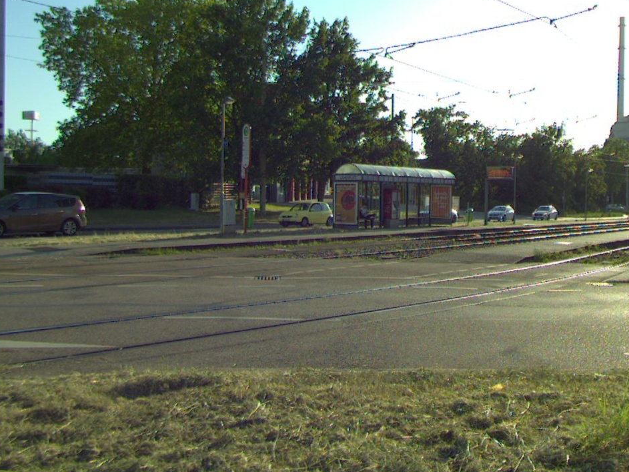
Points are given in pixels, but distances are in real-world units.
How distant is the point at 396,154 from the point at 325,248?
32810 millimetres

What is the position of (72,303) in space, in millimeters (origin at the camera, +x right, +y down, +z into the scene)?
(-3365, 893, 9512)

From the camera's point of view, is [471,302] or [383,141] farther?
[383,141]

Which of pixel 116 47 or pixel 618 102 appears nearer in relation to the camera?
pixel 618 102

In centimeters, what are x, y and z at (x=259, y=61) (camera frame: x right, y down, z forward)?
(-392, -1192, 4655)

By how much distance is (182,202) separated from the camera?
151 ft

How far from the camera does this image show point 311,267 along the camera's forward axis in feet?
46.1

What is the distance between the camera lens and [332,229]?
25.7 meters

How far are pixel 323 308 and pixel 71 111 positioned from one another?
146 ft

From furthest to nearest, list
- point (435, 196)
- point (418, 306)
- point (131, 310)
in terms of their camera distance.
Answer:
point (435, 196) → point (418, 306) → point (131, 310)

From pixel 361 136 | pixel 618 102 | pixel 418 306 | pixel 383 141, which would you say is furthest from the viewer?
pixel 361 136

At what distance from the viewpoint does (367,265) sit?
14693 mm

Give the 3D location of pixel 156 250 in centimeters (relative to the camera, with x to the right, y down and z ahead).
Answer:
(-418, 33, 1789)

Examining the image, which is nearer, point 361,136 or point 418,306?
point 418,306

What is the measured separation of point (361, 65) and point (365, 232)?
30184mm

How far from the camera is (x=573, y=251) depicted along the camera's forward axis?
19.7 m

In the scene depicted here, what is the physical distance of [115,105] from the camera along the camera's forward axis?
54874 mm

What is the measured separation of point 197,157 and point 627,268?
112 feet

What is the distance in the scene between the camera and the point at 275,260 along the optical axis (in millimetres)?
15364

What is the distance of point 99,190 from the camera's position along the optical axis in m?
36.9

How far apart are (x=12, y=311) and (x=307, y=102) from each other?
124ft

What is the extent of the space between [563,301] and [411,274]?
3.61 m

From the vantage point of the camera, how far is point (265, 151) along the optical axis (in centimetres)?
4624
